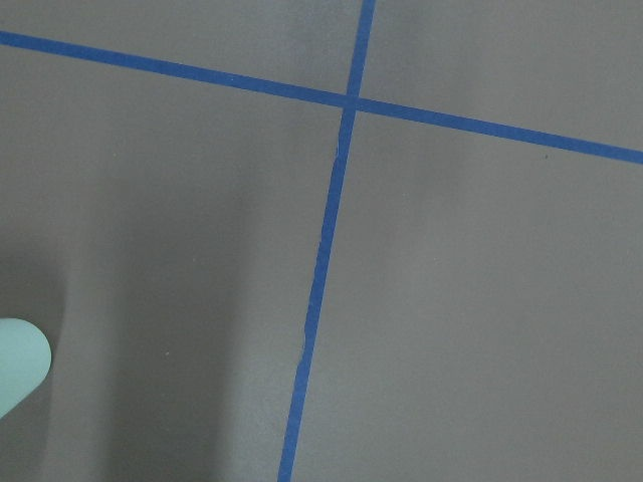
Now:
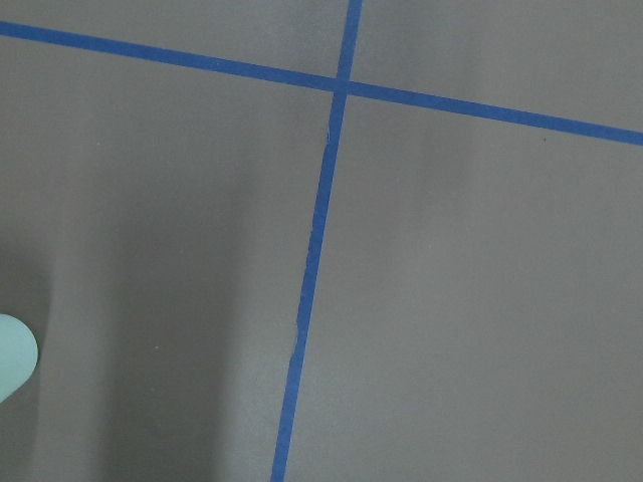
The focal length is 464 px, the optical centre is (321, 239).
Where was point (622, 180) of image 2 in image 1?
[620, 196]
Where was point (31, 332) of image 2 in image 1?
[45, 338]
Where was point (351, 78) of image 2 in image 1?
[360, 95]
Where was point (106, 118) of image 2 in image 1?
[123, 130]
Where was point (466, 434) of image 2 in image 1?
[468, 442]
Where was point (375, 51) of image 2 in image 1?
[383, 70]
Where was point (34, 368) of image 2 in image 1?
[47, 372]
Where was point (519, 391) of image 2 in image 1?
[520, 400]
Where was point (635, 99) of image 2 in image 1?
[632, 119]
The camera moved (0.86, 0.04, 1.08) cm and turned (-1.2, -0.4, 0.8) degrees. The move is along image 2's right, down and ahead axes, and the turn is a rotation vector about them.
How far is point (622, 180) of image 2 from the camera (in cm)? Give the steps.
Match in image 1: (620, 196)
Lens distortion: small
Corrected for the turn = (620, 196) rotated by (1.2, 0.4, -0.8) degrees = (625, 182)
Disparity in x = 625 − 622 = 3 px, too small to triangulate
Depth by eye ≈ 36.4 cm
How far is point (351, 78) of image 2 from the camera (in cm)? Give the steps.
Match in image 1: (360, 95)
Lens distortion: small
Corrected for the turn = (360, 95) rotated by (1.2, 0.4, -0.8) degrees = (361, 84)
Disparity in x = 361 − 351 = 10 px
Pixels from centre = 361 − 321 = 40 px
Depth = (focal length × move right − pixels from centre × move ahead) / disparity = (464 × 0.86 − 40 × 1.08) / 10 = (399.04 − 43.2) / 10 = 355.84 / 10 = 35.6 cm
